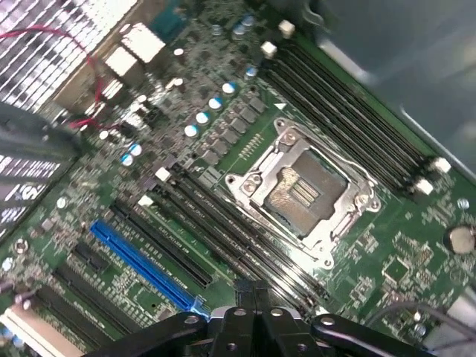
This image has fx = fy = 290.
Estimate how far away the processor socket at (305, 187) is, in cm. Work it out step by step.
Actual span ≈ 7.6 cm
Endpoints: (274, 233), (333, 148)
Span in the image = sqrt((333 - 274)^2 + (233 - 148)^2) = 103 px
Distance = focal length * actual span / span in the image = 290 * 7.6 / 103 = 21.4 cm
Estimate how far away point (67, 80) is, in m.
0.178
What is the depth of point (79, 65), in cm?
17.8
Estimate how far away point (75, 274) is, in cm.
20.9
